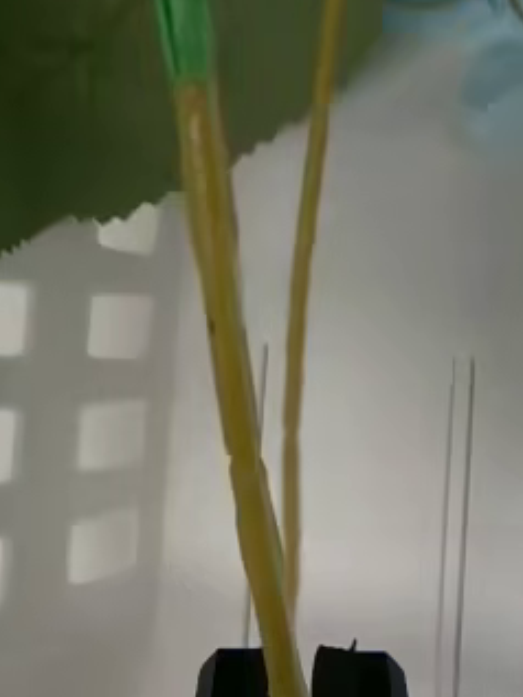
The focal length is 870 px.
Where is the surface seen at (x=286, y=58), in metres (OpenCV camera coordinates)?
(0.005, -0.062, 0.179)

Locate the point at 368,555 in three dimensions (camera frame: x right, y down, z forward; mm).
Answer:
(24, 45, 197)

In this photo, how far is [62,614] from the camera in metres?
0.200

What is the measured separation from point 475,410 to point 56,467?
93 millimetres

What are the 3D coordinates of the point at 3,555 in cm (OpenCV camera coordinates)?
(-5.3, 4.2, 18.7)

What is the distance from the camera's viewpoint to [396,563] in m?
0.194

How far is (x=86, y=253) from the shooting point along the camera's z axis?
20.0 cm

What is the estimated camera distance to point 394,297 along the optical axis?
0.640 ft

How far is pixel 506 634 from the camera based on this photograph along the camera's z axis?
18.4 centimetres

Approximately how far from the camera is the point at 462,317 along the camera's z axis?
18.8 centimetres

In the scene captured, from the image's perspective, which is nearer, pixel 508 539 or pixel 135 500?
pixel 508 539

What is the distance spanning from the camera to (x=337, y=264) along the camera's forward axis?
0.201m

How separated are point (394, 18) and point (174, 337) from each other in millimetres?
94

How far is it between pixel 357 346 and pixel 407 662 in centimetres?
6.9

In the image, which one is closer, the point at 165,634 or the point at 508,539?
the point at 508,539

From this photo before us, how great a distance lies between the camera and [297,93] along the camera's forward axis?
7.27 inches

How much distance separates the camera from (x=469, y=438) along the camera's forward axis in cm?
18.7

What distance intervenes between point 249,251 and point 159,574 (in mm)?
81

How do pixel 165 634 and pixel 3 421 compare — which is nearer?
pixel 3 421

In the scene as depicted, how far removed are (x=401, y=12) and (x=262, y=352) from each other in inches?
3.40

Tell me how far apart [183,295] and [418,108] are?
7.3cm
